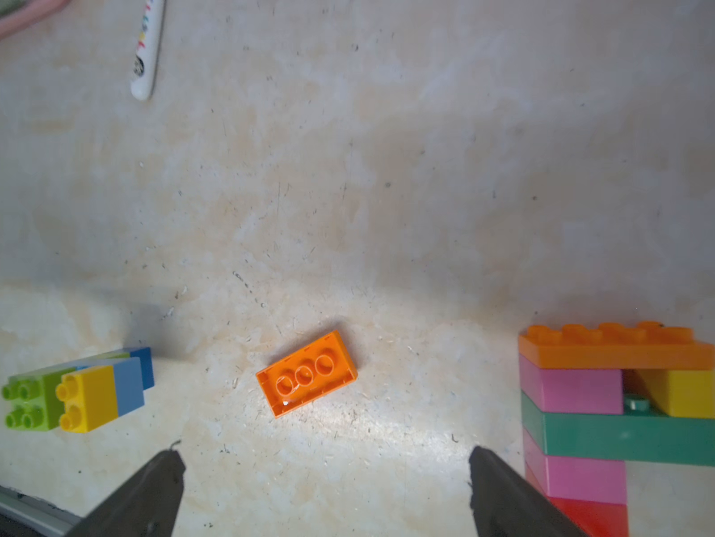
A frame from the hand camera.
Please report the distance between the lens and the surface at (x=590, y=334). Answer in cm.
15.3
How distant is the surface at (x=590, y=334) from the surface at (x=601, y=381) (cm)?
2.0
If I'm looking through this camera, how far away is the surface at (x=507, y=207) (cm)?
18.2
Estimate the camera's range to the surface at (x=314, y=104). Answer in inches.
8.0
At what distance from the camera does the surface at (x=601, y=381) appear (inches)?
5.8
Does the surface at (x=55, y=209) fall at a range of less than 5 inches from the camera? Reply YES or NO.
NO
